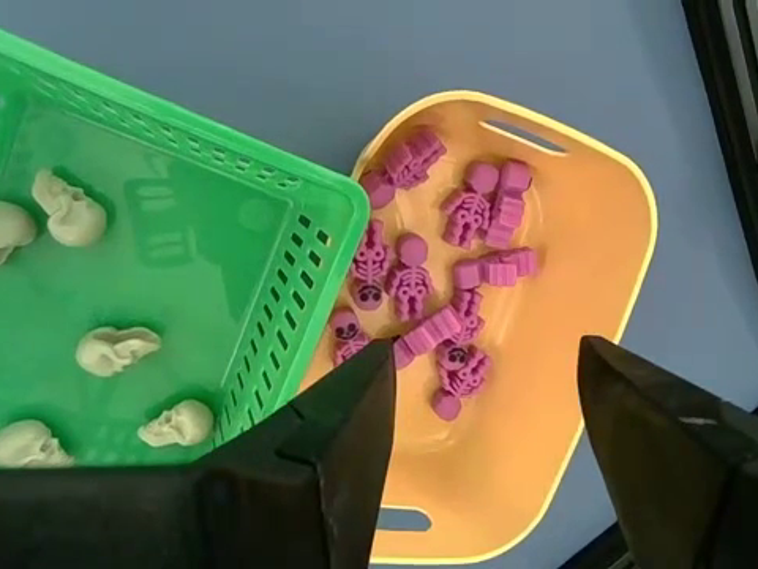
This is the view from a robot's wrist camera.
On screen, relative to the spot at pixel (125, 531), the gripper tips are higher.
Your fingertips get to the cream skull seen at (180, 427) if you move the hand 101 mm to the left, 56 mm down and 57 mm forward.
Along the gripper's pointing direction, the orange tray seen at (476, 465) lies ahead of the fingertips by 85 mm.
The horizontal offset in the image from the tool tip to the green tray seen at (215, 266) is 90 mm to the left.
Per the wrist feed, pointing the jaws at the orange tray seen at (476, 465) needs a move down.
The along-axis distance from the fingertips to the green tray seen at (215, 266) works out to 80 mm.
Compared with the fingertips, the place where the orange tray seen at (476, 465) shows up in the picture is lower.
